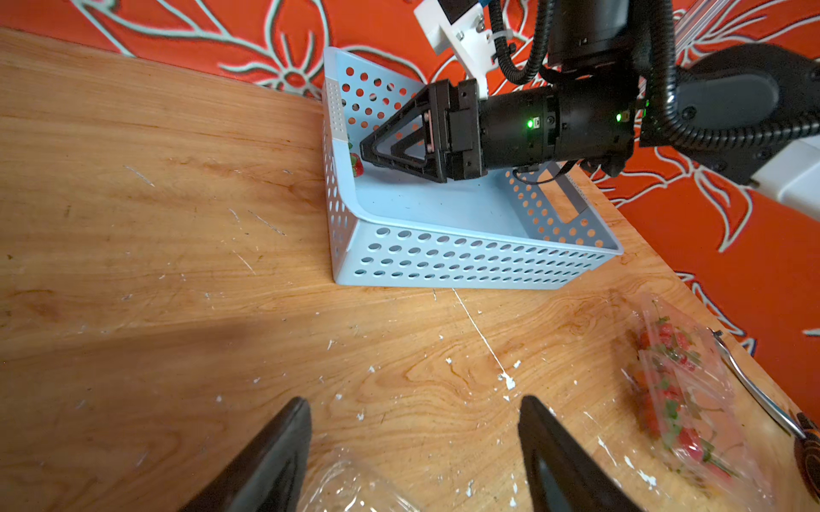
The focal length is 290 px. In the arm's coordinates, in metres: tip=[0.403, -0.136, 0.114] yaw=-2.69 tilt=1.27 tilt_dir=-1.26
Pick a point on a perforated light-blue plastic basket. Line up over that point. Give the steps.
Perforated light-blue plastic basket: at (471, 251)
Where the gripper would land: (343, 464)
Offset right in the picture ≈ 0.063 m
Offset up in the picture ≈ 0.122 m
Picture right, in the arm's axes = (cos(yaw), sin(yaw)) = (cos(-2.69), sin(-2.69)) = (-0.900, -0.436)
Picture up, in the arm's axes = (-sin(yaw), cos(yaw)) = (0.436, -0.900)
Move = offset right × picture right + offset up × picture up = 0.063 × (-0.900, -0.436) + 0.122 × (0.436, -0.900) = (-0.004, -0.137) m
Goal = tip + move = (0.403, -0.136) + (-0.004, -0.137) = (0.399, -0.273) m
Distance to move = √((-0.004)² + (-0.137)²) = 0.137 m
Lined up before the move (within 0.02 m)? 0.137 ≥ 0.02, so no
